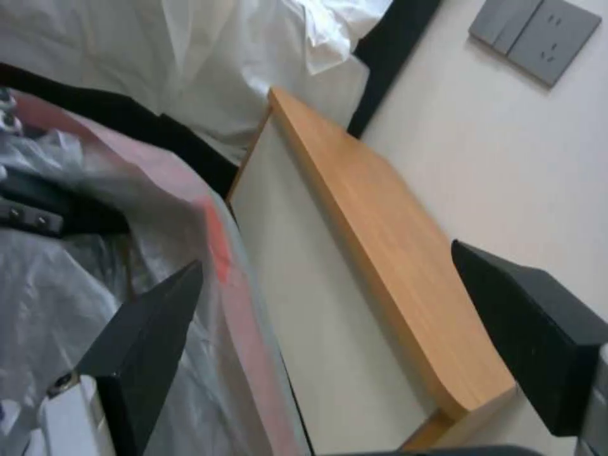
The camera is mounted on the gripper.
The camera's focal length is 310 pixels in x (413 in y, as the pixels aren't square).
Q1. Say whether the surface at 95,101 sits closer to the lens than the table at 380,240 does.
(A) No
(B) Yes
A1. (A)

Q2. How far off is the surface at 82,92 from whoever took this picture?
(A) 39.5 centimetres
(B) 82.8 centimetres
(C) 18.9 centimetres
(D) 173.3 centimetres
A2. (A)

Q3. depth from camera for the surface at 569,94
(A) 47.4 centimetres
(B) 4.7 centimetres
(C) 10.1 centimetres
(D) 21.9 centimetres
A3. (A)

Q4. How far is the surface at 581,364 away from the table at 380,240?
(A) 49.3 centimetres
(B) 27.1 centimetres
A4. (B)

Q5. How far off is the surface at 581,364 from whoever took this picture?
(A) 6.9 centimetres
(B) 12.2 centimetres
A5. (A)

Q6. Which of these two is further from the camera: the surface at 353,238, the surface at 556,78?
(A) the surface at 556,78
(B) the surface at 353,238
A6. (A)

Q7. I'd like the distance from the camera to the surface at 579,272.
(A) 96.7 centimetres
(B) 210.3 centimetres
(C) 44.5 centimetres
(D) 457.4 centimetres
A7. (C)

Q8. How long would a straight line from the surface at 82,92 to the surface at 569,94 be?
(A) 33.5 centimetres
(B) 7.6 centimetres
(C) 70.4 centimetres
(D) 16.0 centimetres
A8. (C)

